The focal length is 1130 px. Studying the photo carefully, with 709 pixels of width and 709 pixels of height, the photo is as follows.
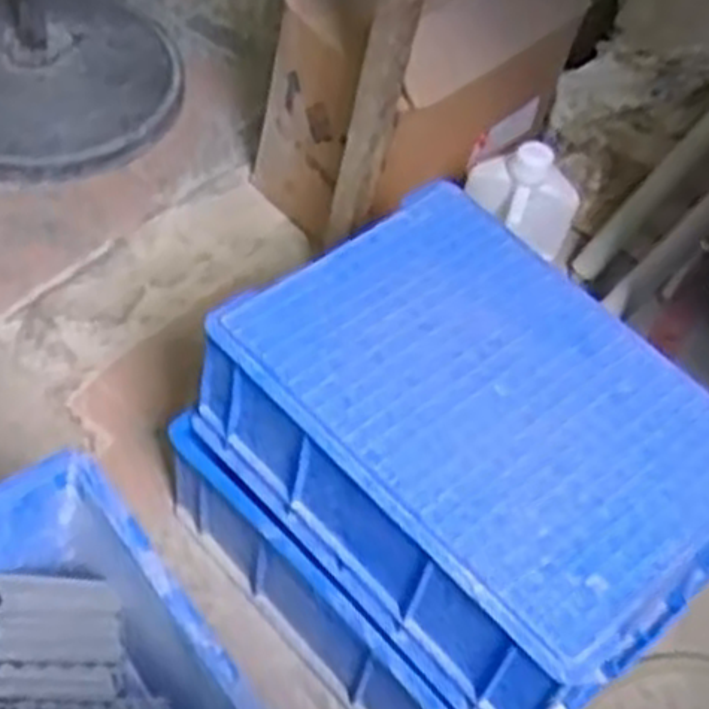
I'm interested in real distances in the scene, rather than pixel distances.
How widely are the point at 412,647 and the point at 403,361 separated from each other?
10.21 inches

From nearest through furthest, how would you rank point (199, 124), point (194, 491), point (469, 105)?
point (194, 491), point (469, 105), point (199, 124)

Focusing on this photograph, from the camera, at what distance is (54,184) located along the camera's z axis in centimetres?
161.1

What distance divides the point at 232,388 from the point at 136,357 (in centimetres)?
37.0

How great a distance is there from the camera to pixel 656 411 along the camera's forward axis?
106.0 cm

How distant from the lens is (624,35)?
5.117ft

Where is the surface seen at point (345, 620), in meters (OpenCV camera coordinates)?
(-0.009, 0.255, 1.085)

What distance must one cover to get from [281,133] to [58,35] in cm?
45.2

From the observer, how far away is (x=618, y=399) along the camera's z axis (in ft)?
3.49

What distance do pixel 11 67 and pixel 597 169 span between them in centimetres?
89.3

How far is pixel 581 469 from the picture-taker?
3.296ft

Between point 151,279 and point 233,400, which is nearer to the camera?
point 233,400

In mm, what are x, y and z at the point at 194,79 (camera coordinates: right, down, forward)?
(-255, -439, 1797)

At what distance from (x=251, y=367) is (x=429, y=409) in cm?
16.7

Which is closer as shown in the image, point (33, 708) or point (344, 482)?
point (33, 708)

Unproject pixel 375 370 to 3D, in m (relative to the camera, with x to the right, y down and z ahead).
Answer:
(0.019, 0.015, 1.026)

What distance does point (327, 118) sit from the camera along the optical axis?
1.41 m

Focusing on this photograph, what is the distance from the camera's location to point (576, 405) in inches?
41.30

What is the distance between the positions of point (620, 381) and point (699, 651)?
40.2 centimetres

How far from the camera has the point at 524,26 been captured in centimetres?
142.1

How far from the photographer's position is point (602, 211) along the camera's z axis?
64.93 inches

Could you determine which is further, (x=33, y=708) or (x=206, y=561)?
(x=206, y=561)

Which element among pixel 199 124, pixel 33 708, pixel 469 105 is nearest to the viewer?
pixel 33 708
